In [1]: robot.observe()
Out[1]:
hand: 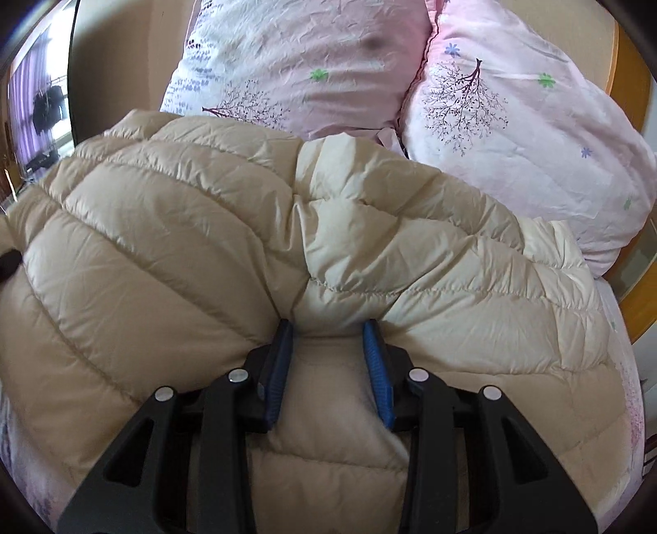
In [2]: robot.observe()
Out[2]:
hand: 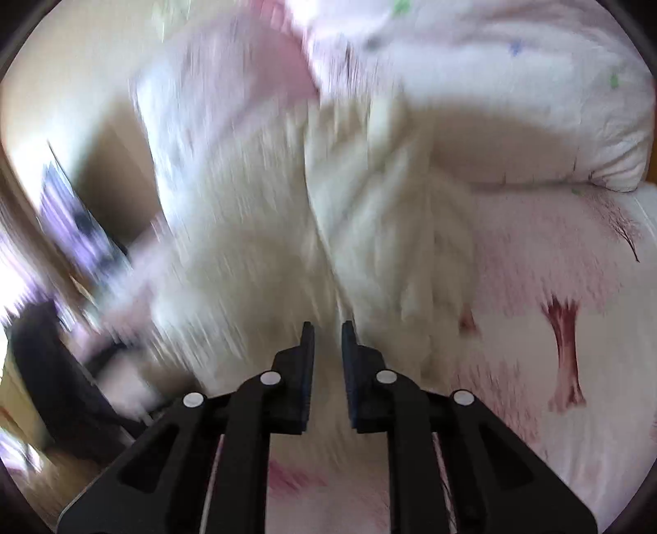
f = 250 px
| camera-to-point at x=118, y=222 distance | 67 centimetres. |
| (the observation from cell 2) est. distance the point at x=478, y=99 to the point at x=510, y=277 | 20 centimetres. |
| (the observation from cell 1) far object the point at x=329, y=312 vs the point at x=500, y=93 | The point at x=500, y=93. |
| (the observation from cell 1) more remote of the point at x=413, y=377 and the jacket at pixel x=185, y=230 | The jacket at pixel x=185, y=230. |
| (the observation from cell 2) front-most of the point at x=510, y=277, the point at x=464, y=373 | The point at x=464, y=373. |
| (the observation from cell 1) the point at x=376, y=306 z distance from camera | 12 centimetres. |
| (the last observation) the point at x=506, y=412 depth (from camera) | 14 centimetres. |
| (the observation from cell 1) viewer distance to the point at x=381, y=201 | 12 centimetres. |
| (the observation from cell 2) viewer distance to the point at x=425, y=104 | 23 centimetres. |
